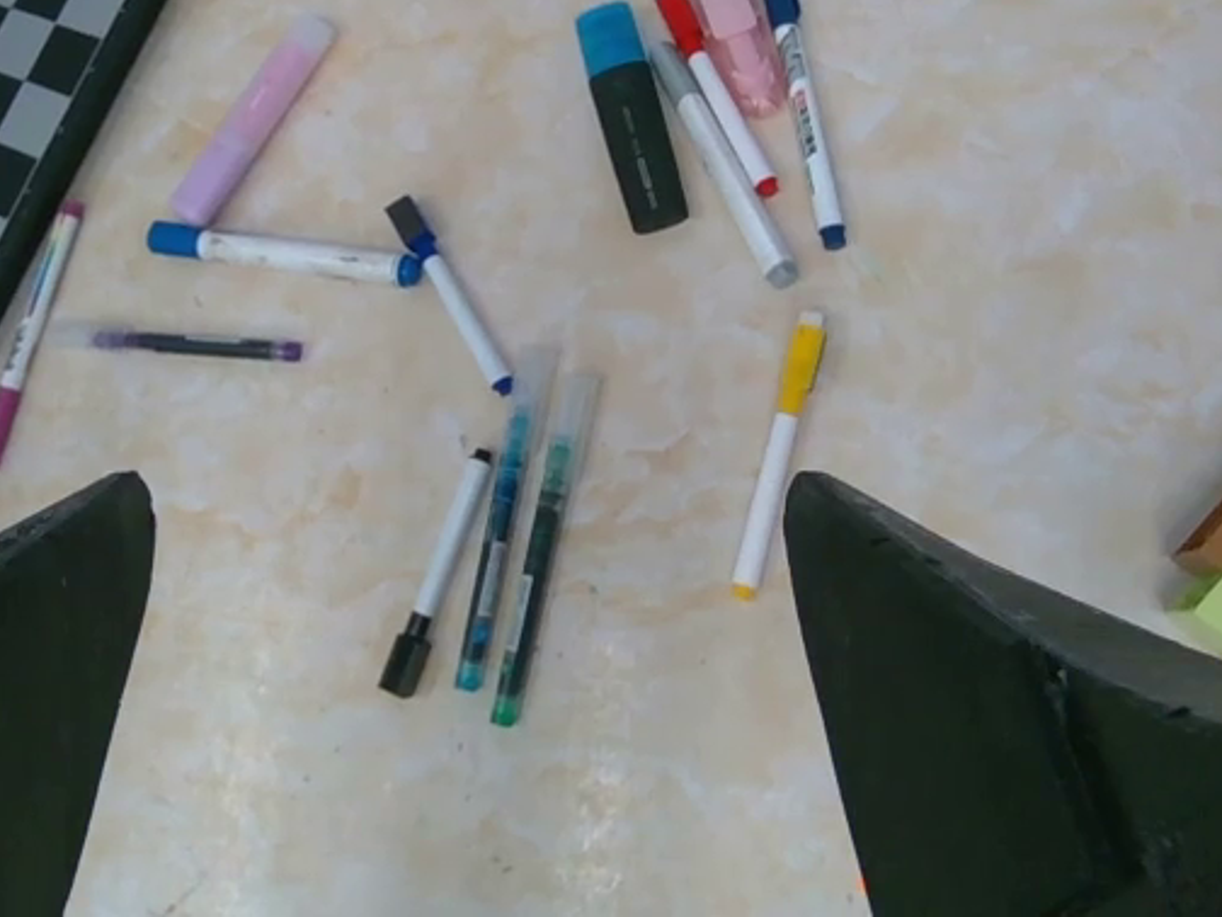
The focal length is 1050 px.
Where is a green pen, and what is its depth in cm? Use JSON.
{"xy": [578, 389], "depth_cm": 43.7}
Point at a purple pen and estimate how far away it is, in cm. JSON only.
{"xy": [265, 103], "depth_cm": 51.1}
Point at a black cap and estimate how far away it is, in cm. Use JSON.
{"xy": [408, 651], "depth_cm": 42.1}
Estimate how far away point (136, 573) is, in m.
0.138
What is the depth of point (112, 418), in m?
0.508
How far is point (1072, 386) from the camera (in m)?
0.381
